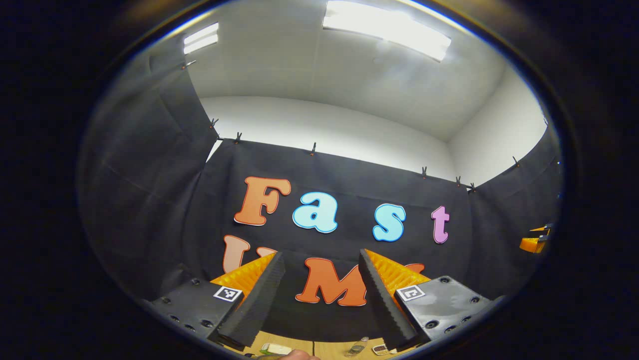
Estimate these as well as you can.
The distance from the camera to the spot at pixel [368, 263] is 11.3 cm.
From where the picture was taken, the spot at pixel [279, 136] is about 140.7 cm away.
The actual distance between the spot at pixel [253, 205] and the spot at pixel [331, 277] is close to 51.1 cm.
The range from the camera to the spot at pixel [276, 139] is 138.6 cm.
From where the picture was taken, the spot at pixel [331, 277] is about 56.7 cm away.
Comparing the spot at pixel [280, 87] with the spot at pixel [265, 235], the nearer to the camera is the spot at pixel [265, 235].
